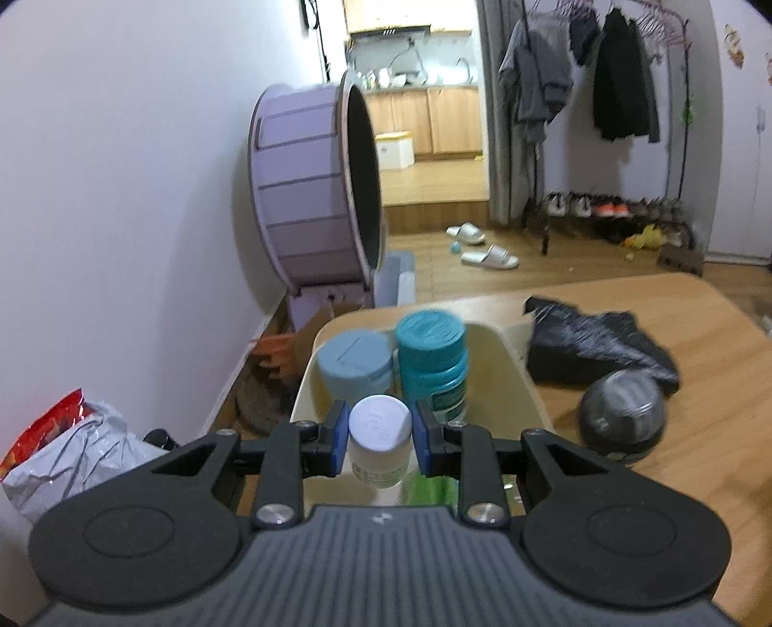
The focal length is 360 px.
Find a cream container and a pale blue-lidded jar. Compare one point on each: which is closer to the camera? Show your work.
Cream container: at (524, 381), depth: about 20.1 cm
Pale blue-lidded jar: at (352, 362), depth: about 22.2 cm
Compare the depths: 20.1 < 22.2
Closer to the camera: cream container
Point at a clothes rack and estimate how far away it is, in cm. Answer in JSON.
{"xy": [603, 82], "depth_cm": 126.2}
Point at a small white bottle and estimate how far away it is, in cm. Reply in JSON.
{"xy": [379, 442], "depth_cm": 12.6}
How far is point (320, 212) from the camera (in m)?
0.929
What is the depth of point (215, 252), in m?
0.933
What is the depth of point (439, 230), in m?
2.041
